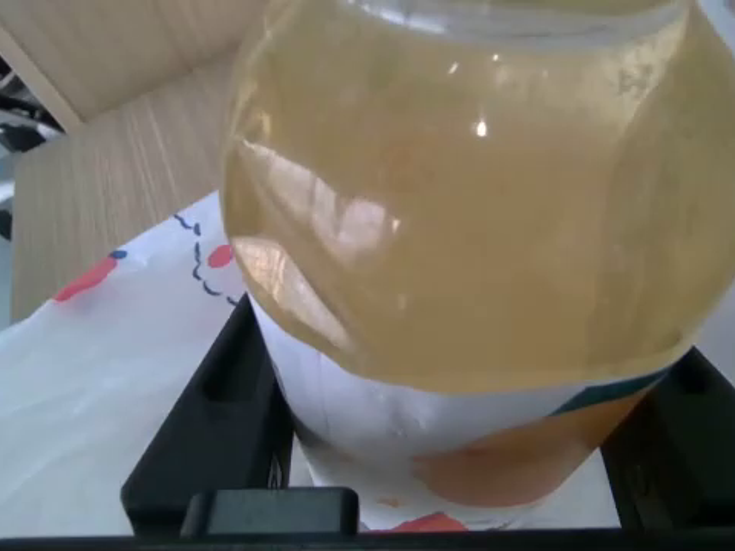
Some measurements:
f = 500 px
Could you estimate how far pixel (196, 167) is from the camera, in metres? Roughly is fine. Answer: 0.39 m
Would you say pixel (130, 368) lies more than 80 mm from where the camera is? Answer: Yes
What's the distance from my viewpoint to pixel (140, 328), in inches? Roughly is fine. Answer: 7 in
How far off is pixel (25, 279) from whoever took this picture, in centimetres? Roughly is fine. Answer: 35 cm
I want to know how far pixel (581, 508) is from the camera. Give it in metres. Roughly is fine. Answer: 0.17 m
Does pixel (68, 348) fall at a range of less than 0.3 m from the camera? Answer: Yes
